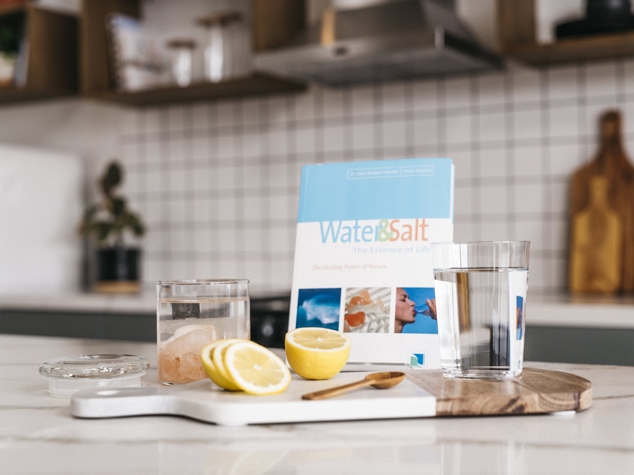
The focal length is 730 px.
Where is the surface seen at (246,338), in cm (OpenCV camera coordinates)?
(-8, 12, 84)

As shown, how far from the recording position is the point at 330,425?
0.67 metres

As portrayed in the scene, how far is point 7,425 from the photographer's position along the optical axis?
27.3 inches

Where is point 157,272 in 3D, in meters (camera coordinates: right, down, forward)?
(-0.67, 0.15, 3.10)

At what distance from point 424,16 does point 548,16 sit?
54 centimetres

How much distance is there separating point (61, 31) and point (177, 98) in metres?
0.63

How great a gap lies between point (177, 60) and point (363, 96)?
0.75 metres

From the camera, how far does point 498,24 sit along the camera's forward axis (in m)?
2.20

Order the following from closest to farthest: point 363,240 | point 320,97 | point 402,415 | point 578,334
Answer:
point 402,415 < point 363,240 < point 578,334 < point 320,97

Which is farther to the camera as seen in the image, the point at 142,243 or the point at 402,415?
the point at 142,243

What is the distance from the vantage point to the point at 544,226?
2.41m

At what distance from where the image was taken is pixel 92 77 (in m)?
2.88

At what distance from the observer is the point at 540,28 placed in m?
2.41

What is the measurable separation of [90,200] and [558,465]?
9.86 feet

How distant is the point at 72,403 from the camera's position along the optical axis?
28.1 inches

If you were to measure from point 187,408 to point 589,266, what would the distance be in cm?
185

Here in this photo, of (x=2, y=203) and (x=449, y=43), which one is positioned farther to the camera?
(x=2, y=203)

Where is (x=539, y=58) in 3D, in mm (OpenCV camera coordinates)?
(686, -551, 2264)

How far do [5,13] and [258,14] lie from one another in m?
1.20

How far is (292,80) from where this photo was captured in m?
2.62

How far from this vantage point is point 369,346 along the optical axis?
93 centimetres

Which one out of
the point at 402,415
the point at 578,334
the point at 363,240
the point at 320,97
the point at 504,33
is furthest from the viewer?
the point at 320,97

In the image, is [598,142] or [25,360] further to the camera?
[598,142]
